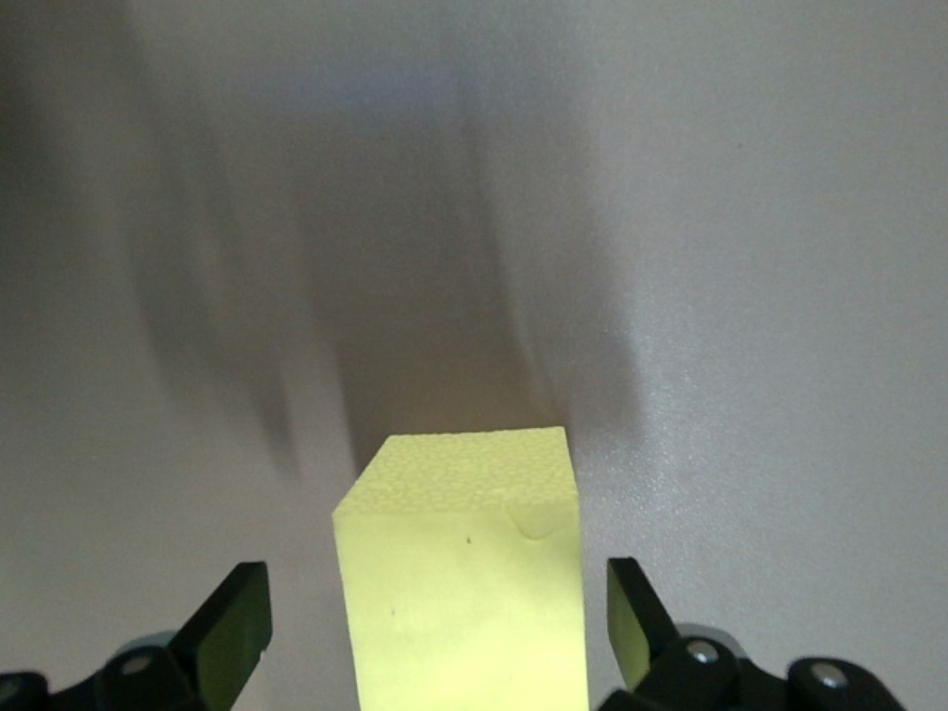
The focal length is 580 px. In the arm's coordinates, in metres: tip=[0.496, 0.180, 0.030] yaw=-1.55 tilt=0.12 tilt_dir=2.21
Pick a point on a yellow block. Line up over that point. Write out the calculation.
Yellow block: at (459, 525)
Where the gripper would land: (439, 566)
Offset right in the image ≈ 0.010 m
Offset up in the image ≈ 0.026 m
Image right, in the arm's axes = (cos(yaw), sin(yaw)) = (cos(-1.55), sin(-1.55)) = (0.021, -1.000)
Image up, in the arm's axes = (-sin(yaw), cos(yaw)) = (1.000, 0.021)
Move = offset right × image right + offset up × image up = 0.010 × (0.021, -1.000) + 0.026 × (1.000, 0.021) = (0.026, -0.009) m
Goal = tip + move = (0.496, 0.180) + (0.026, -0.009) = (0.522, 0.171) m
Distance to move = √(0.026² + (-0.009)²) = 0.028 m
Lined up before moving (within 0.02 m)? 0.028 ≥ 0.02, so no
